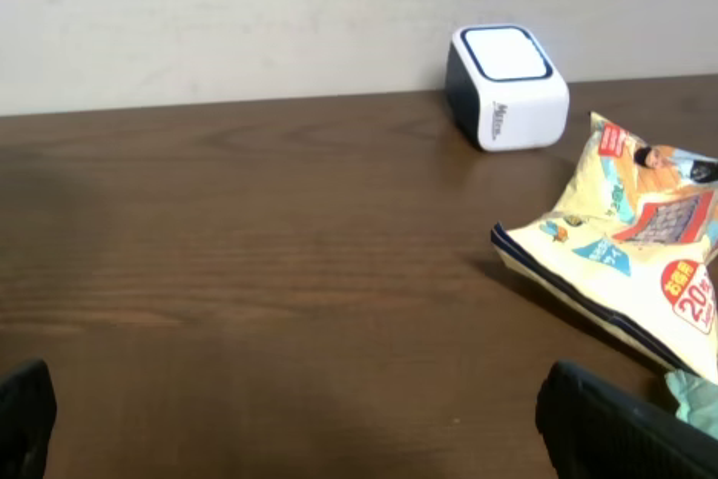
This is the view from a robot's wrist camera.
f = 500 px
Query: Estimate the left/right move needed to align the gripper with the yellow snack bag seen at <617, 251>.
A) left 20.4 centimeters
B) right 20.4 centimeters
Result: B
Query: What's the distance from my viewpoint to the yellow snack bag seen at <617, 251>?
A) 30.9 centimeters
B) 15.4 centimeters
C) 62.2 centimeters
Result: A
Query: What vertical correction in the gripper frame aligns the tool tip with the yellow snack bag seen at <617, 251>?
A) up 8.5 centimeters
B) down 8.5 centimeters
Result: B
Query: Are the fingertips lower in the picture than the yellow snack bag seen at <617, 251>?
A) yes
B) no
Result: A
